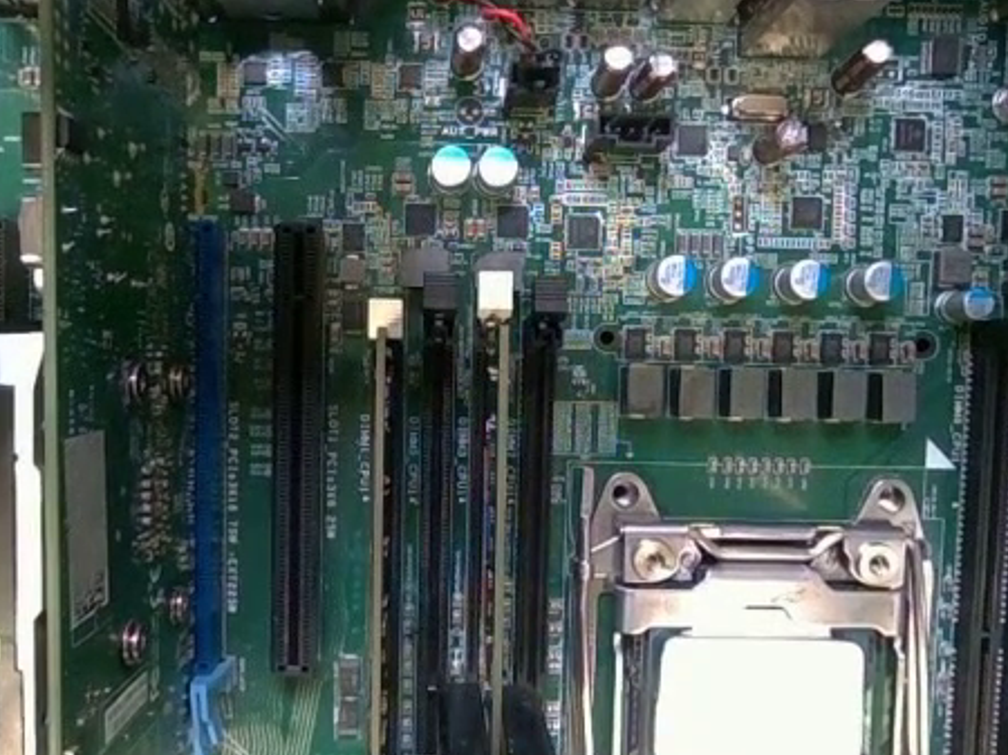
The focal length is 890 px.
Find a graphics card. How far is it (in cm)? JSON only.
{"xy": [1, 630], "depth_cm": 11.5}
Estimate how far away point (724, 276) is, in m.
0.17
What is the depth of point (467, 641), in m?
0.18
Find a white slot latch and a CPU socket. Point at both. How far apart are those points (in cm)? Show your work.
White slot latch: at (493, 292), depth ≈ 16.2 cm
CPU socket: at (762, 677), depth ≈ 18.0 cm
Offset in the image plane ≈ 9.5 cm
Depth offset = 18.0 - 16.2 = 1.8 cm
Straight-line distance = √(offset in the image plane² + depth offset²) = √(9.5² + 1.8²) = 9.7 cm
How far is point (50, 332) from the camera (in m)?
0.11
